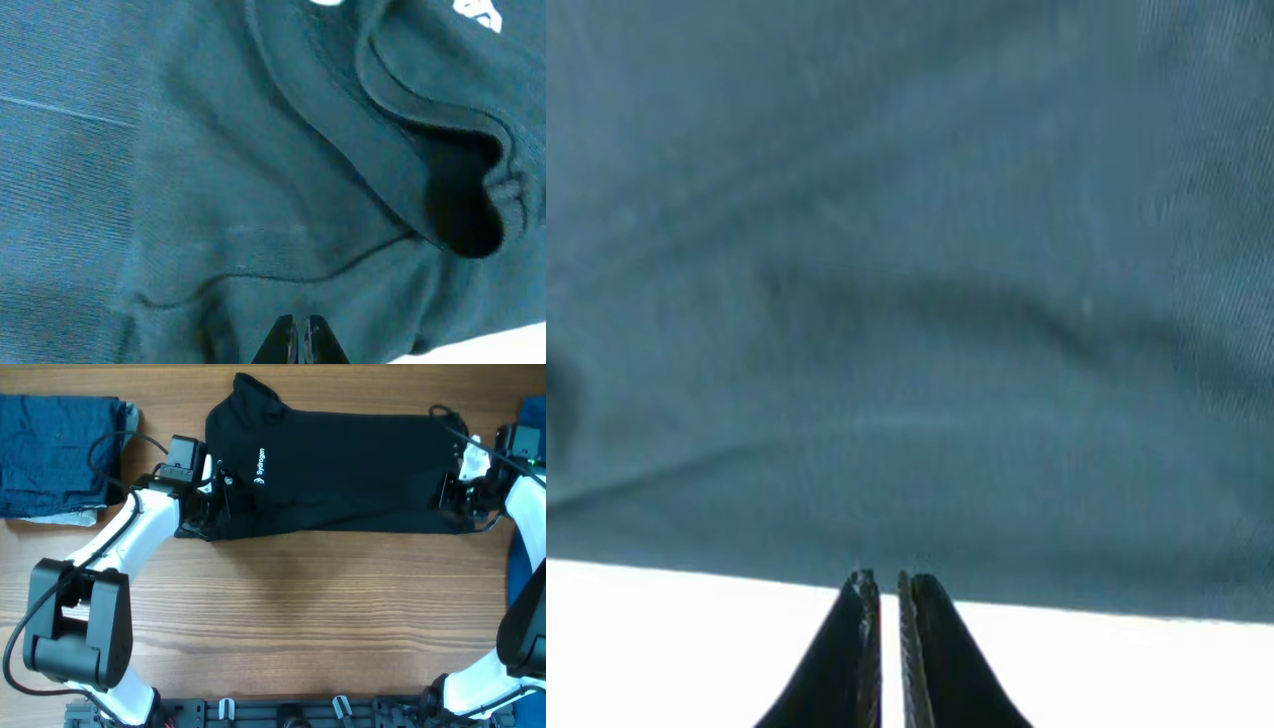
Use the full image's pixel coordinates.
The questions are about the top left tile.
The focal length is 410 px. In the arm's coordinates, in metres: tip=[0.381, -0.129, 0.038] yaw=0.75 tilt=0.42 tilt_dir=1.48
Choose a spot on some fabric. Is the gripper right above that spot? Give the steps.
Fabric: pixel (154, 152)
Going straight down, the gripper lands at: (269, 285)
Error right in the image ≈ -0.030 m
Error up in the image ≈ 0.041 m
Image right, in the arm's axes = (cos(yaw), sin(yaw)) = (cos(0.75), sin(0.75)) = (0.732, 0.682)
Image up, in the arm's axes = (-sin(yaw), cos(yaw)) = (-0.682, 0.732)
Move = error right × image right + error up × image up = -0.030 × (0.732, 0.682) + 0.041 × (-0.682, 0.732) = (-0.050, 0.010) m
New position = tip + move = (0.381, -0.129) + (-0.050, 0.010) = (0.331, -0.119) m
Length of the move = √((-0.050)² + 0.010²) = 0.051 m
Lined up (within 0.02 m)? 0.051 ≥ 0.02, so no
